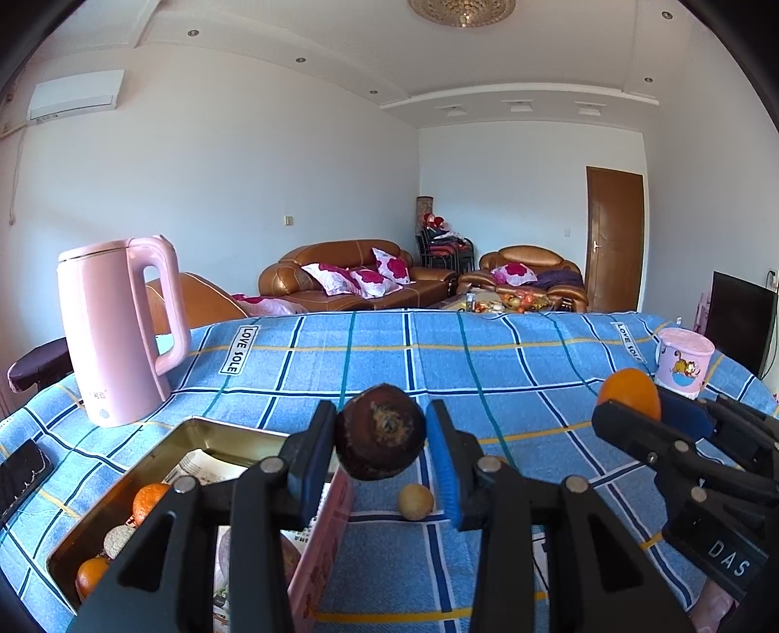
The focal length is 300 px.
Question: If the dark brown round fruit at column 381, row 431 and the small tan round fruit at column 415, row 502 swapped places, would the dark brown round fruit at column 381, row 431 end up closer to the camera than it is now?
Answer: no

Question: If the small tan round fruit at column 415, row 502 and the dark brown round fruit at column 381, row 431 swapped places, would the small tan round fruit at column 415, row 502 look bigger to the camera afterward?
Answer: yes

